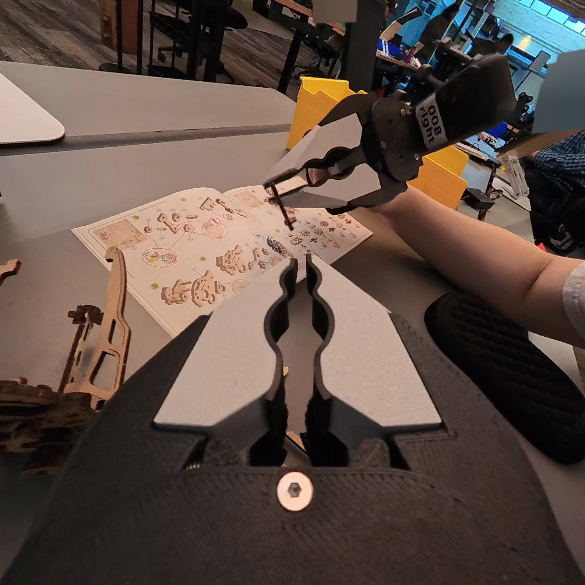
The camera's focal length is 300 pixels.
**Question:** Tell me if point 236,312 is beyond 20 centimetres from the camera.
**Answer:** no

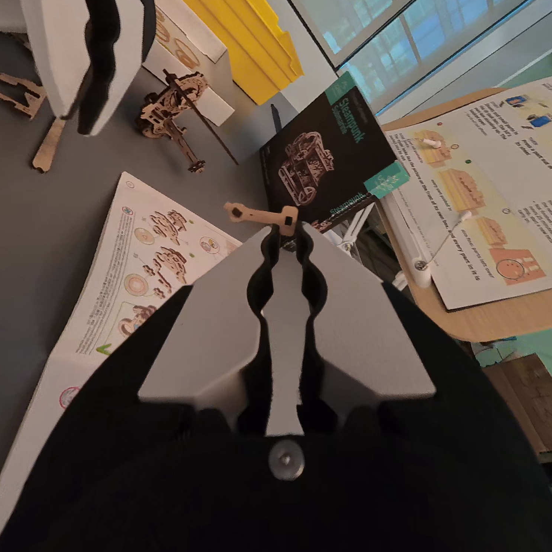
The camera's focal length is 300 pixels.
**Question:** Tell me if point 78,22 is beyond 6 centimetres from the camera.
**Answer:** yes

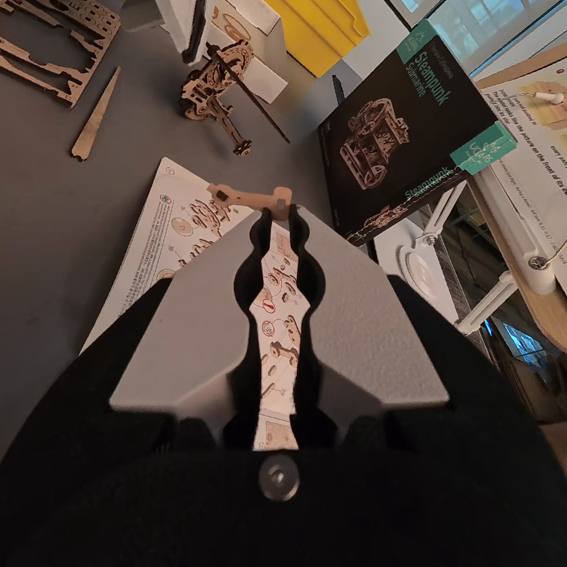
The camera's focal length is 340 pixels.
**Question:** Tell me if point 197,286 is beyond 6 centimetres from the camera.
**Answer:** yes

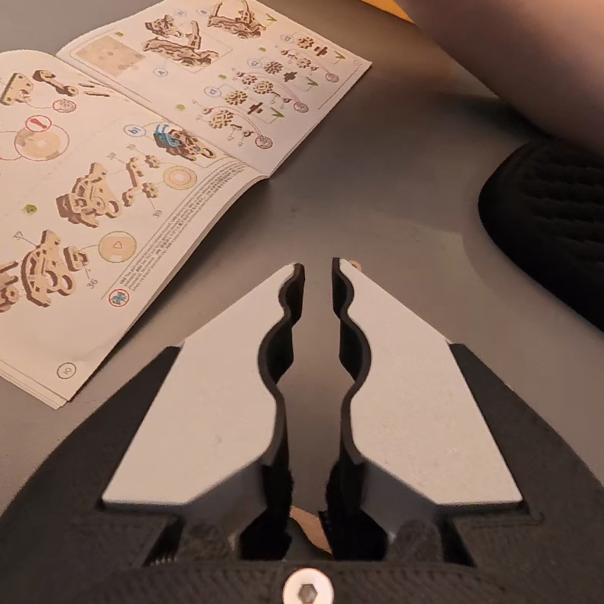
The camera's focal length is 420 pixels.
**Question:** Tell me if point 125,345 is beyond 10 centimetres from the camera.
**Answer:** yes

